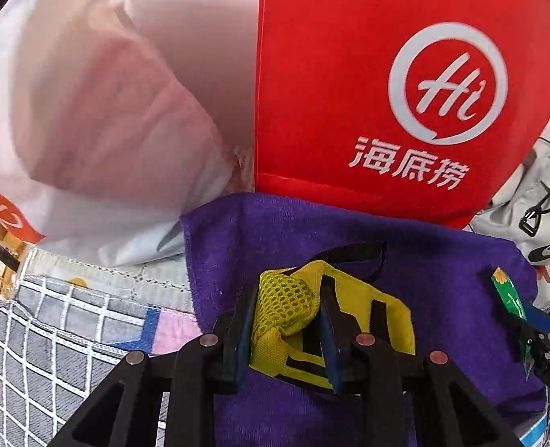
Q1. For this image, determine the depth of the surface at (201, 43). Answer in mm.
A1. The surface at (201, 43) sits 179 mm from the camera.

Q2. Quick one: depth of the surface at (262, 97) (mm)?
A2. The distance from the camera to the surface at (262, 97) is 132 mm.

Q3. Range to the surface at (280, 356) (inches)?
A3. Along the camera's viewing axis, the surface at (280, 356) is 3.3 in out.

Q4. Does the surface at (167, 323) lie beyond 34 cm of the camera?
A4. no

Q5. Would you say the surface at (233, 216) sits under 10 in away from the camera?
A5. yes

